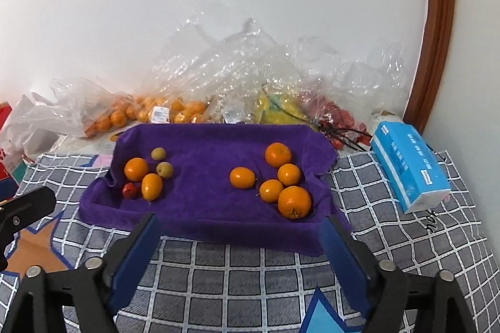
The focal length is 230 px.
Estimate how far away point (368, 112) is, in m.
0.448
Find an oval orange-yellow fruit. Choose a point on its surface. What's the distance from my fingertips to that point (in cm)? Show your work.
Where the fingertips would meet: pixel (241, 218), depth ≈ 12.9 cm
Oval orange-yellow fruit: pixel (241, 177), depth ≈ 33.1 cm
Ahead = object depth - fingertip depth = 33.1 - 12.9 = 20.2 cm
Right of the fingertips ≈ 0.1 cm
Down from the fingertips ≈ -0.3 cm
Distance = √(ahead² + right² + down²) = √(20.2² + 0.1² + (-0.3)²) = 20.2 cm
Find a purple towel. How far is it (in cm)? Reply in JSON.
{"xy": [199, 204], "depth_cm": 32.4}
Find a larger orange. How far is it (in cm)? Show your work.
Location: (293, 199)
Edges: (278, 202), (311, 202)
Size in the image = 311 - 278 = 33 px
True size ≈ 4.3 cm
Distance = focal length × true size / size in the image = 230 × 4.3 / 33 = 30.0 cm
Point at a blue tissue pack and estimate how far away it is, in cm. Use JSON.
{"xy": [417, 179], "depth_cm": 26.0}
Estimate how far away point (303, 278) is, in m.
0.232
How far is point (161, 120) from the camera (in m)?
0.469
